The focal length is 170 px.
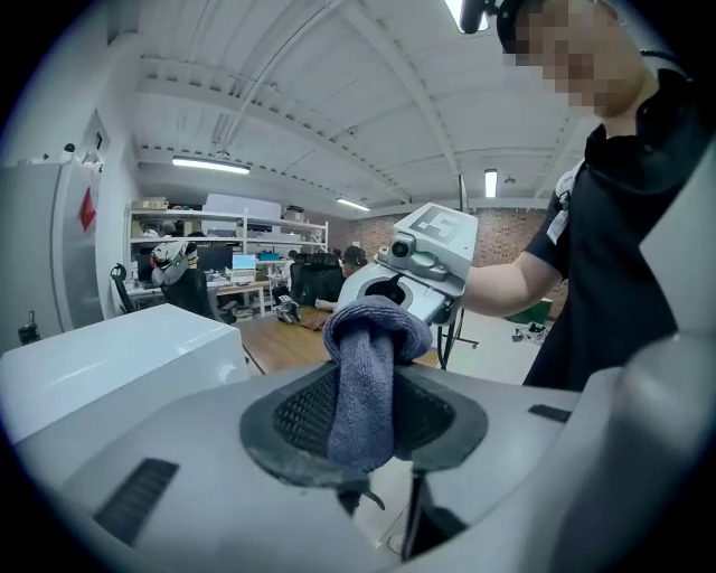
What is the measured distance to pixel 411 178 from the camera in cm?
324.0

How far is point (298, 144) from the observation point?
215.9 centimetres

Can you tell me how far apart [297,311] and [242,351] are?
0.779 m

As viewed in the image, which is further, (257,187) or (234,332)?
(257,187)

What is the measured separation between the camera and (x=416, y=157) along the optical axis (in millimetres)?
2426

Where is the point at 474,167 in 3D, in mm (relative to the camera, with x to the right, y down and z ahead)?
(2115, -2071, 2380)

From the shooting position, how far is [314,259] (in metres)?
1.711

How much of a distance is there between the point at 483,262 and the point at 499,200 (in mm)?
1563

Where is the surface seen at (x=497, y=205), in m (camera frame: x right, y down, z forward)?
(3.309, -1.806, 3.180)

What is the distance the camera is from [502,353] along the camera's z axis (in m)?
1.846

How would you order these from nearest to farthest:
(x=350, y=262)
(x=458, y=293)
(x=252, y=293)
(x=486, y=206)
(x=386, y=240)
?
(x=458, y=293) → (x=350, y=262) → (x=252, y=293) → (x=486, y=206) → (x=386, y=240)

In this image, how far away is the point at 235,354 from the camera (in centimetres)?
24.1

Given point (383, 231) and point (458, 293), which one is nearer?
point (458, 293)

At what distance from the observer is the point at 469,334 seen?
96.91 inches

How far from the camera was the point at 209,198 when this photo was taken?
2697 mm

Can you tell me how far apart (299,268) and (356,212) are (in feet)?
11.928

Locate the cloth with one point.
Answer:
[364,392]

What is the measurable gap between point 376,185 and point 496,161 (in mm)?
2552
